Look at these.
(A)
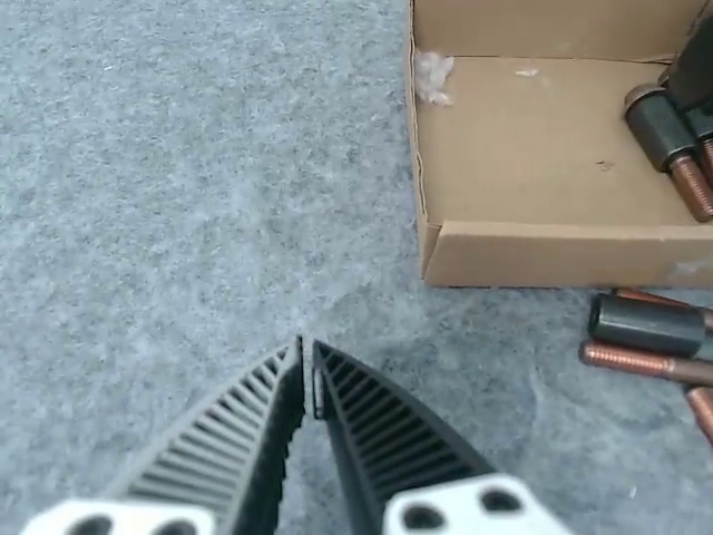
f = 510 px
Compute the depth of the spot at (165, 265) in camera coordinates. Around 21.5 cm.
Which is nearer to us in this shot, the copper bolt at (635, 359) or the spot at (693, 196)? It looks like the copper bolt at (635, 359) is nearer.
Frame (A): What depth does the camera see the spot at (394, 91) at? It's 26.2 cm away.
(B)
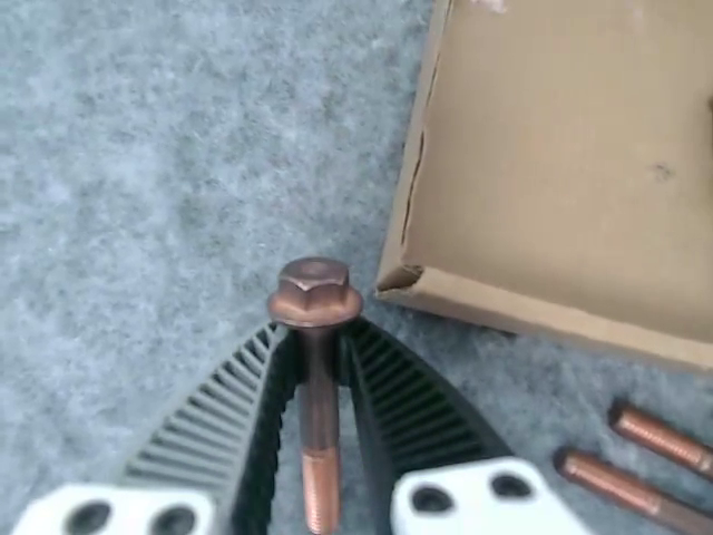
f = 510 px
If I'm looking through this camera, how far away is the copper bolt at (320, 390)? Estimated at 12.4 cm.
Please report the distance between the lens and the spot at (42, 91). Around 17.5 cm.
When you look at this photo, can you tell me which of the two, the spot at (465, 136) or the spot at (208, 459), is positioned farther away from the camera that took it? That's the spot at (465, 136).
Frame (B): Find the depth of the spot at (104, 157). The depth is 17.4 cm.
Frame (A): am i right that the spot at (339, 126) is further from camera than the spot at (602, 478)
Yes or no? Yes.
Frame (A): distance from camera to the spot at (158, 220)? That's 22.7 cm.
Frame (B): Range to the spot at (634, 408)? It's about 16.6 cm away.
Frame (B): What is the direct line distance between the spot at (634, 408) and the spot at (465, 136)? Just about 10.9 cm.
